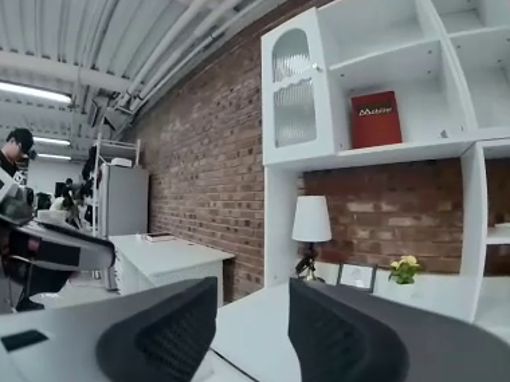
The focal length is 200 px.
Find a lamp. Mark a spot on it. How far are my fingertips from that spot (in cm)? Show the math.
Where the fingertips would meet: at (241, 274), depth ≈ 10.7 cm
Lamp: at (310, 229), depth ≈ 73.9 cm
Ahead = object depth - fingertip depth = 73.9 - 10.7 = 63.2 cm
Right of the fingertips ≈ 22.0 cm
Down from the fingertips ≈ 13.8 cm
Straight-line distance = sqrt(ahead^2 + right^2 + down^2) = sqrt(63.2^2 + 22.0^2 + 13.8^2) = 68.3 cm
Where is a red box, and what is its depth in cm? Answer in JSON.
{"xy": [376, 125], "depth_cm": 68.3}
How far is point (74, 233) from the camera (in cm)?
16.5
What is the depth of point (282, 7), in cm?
123.2
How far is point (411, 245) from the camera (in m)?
0.67
